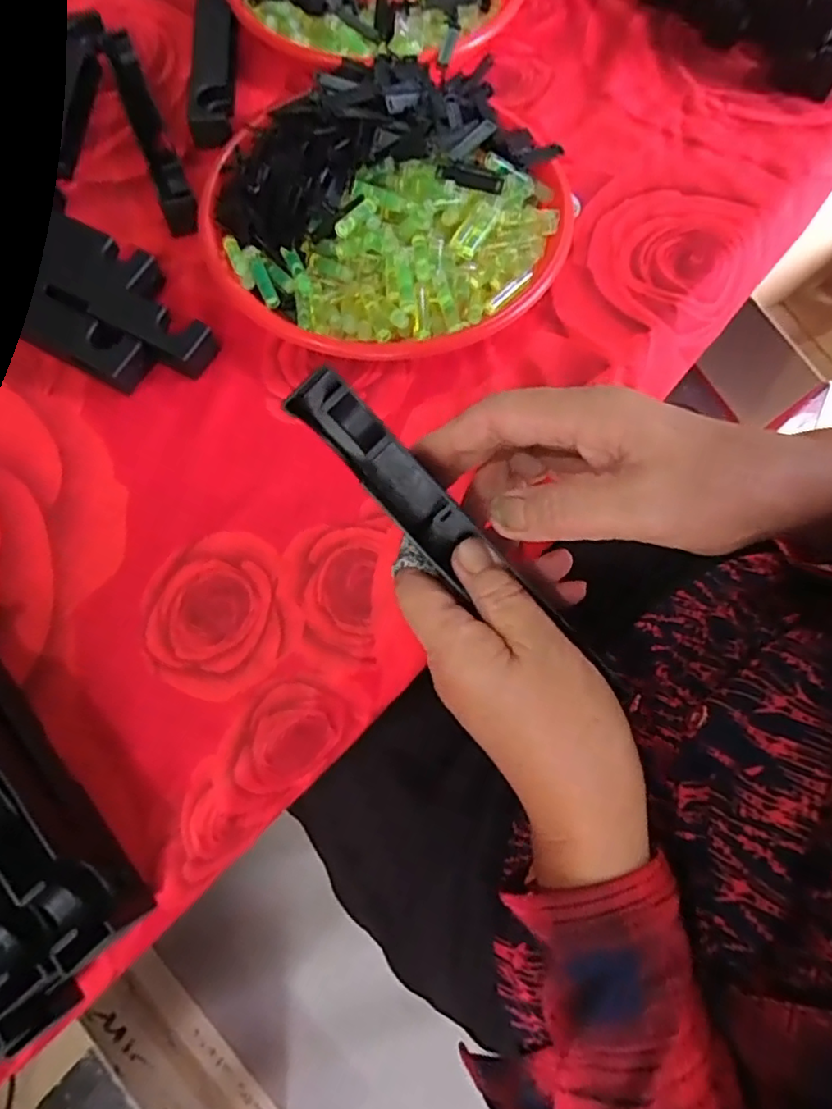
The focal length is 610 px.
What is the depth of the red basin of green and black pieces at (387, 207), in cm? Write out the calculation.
Opposite edges: (201, 207), (573, 207)
Physical size ≈ 25.7 cm
Apparent size = 573 − 201 = 372 px
Distance from the camera = focal length × physical size ÷ apparent size = 610 × 25.7 ÷ 372 = 42.1 cm
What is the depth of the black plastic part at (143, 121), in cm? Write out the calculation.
Opposite edges: (113, 30), (189, 235)
Physical size ≈ 16.7 cm
Apparent size = √((189 − 113)² + (235 − 30)²) = 219 px
Distance from the camera = focal length × physical size ÷ apparent size = 610 × 16.7 ÷ 219 = 46.5 cm
